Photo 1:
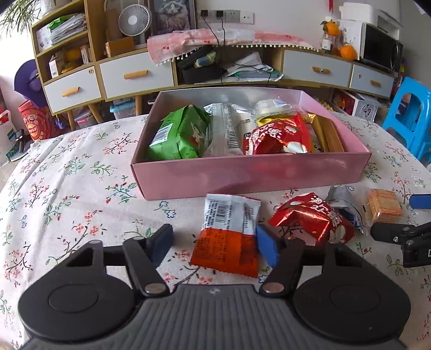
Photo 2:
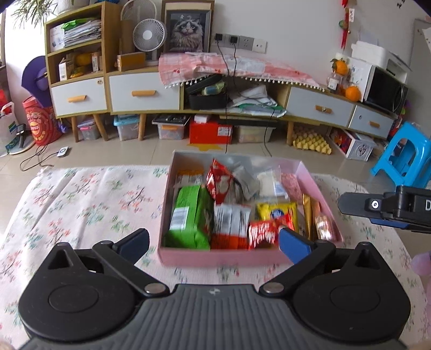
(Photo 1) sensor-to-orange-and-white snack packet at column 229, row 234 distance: 145 mm.
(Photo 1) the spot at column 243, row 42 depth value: 769 mm.
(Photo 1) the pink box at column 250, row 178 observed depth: 181 mm.
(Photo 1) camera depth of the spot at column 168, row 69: 824 mm.
